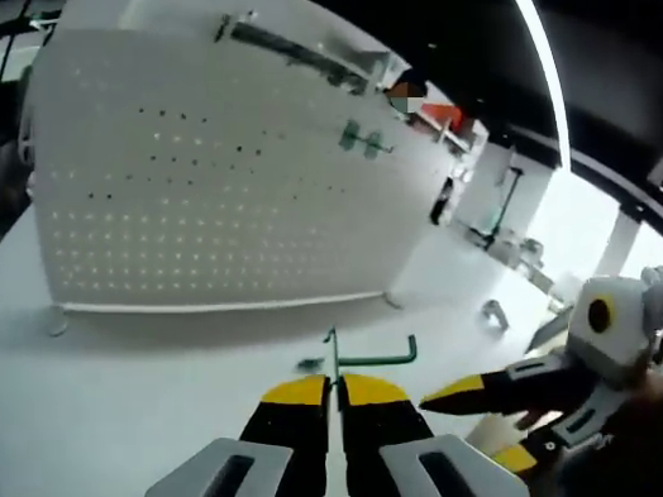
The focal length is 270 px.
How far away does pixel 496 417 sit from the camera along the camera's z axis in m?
0.356

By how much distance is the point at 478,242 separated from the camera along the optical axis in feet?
6.632

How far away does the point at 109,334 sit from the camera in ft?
0.850

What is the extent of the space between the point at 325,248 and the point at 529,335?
819 mm

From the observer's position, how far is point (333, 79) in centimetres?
270.4

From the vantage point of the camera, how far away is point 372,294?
633 mm

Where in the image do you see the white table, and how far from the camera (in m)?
[136, 369], 0.242 m

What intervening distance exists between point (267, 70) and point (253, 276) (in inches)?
11.85

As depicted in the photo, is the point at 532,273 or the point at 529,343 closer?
the point at 529,343

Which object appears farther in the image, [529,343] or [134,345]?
[529,343]

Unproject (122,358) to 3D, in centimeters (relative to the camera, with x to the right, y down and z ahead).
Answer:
(-26.6, 14.0, 24.3)

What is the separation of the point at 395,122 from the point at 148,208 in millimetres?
390

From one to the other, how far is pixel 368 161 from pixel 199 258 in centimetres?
30.1

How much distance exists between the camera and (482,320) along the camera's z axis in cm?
71.3

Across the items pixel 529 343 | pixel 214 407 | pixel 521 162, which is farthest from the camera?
pixel 521 162

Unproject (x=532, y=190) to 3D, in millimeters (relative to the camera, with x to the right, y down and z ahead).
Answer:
(3805, -1102, 3975)

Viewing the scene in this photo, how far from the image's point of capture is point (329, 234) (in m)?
0.457

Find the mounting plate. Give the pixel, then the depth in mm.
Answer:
(186,192), 290 mm

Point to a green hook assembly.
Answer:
(373, 359)

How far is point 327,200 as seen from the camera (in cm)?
41.5
